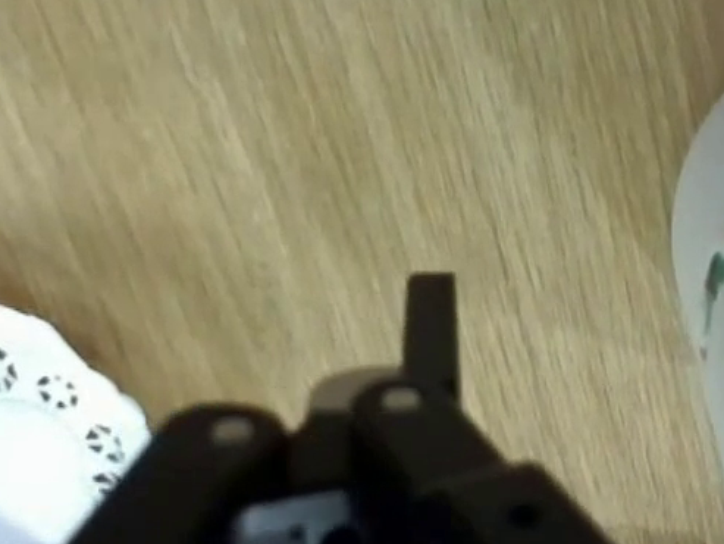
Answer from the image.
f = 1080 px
(1) Based on this photo, what's the distance between point (533,66) and point (436,419)?
A. 0.13 m
B. 0.52 m
C. 0.26 m
D. 0.06 m
Solution: A. 0.13 m
(2) Point (256,253) is how far from the camera?
A. 0.08 m
B. 0.48 m
C. 0.26 m
D. 0.14 m
Solution: C. 0.26 m
(3) Between point (332,274) and point (304,510), how far is it?
A. 0.14 m
B. 0.26 m
Solution: A. 0.14 m
(4) Can you tell how far point (357,116) is from the camera?
A. 0.50 m
B. 0.24 m
Solution: B. 0.24 m
(5) Point (451,228) and point (256,253): distance?
A. 0.03 m
B. 0.05 m
Solution: B. 0.05 m
(6) Depth estimate for point (436,419), please.
A. 0.19 m
B. 0.05 m
C. 0.12 m
D. 0.08 m
Solution: C. 0.12 m
(7) Checking: how far is point (304,510) from my camera right now?
A. 0.12 m
B. 0.02 m
C. 0.03 m
D. 0.06 m
Solution: A. 0.12 m
